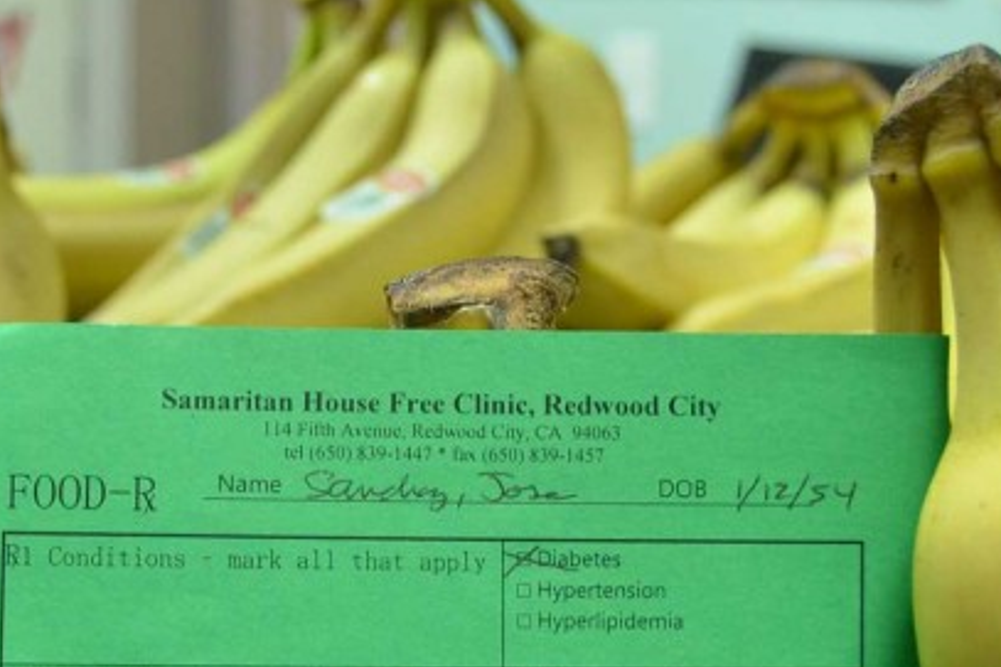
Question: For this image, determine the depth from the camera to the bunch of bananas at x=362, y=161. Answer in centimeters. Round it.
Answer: 64 cm

